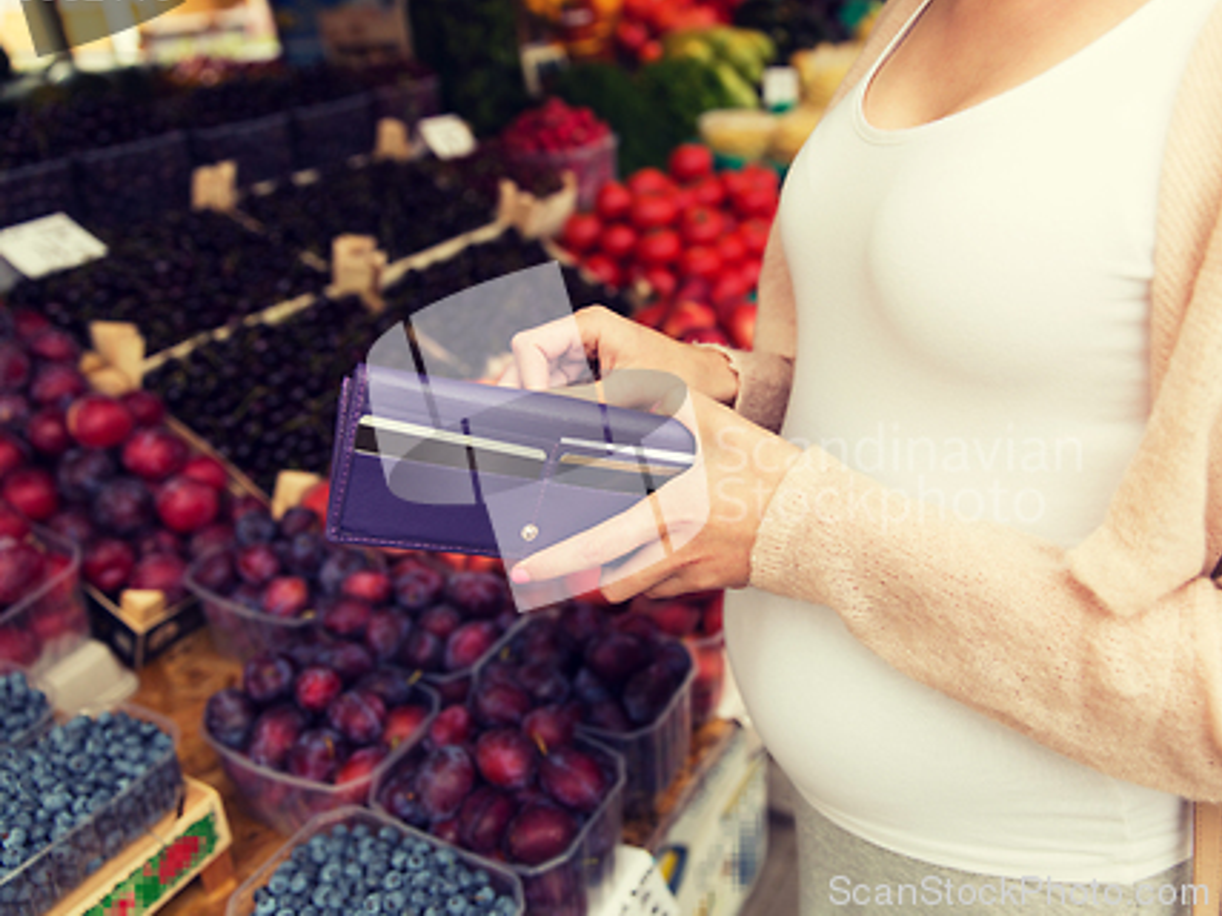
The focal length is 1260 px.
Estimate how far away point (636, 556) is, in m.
0.566
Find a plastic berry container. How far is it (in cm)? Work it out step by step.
Position in the image: (376, 825)
Edge pixels: (270, 857), (516, 877)
Size in pixels = √((516 - 270)² + (877 - 857)²) = 247 px
Actual size ≈ 16.1 cm
Depth = focal length × actual size / size in pixels = 1260 × 16.1 / 247 = 82.1 cm
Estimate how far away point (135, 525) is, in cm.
116.7
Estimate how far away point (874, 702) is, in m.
0.613
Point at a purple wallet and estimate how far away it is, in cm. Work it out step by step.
Position in the image: (487, 465)
Edge pixels: (333, 465), (693, 462)
Size in pixels = √((693 - 333)² + (465 - 462)²) = 360 px
Actual size ≈ 15.7 cm
Depth = focal length × actual size / size in pixels = 1260 × 15.7 / 360 = 55.0 cm
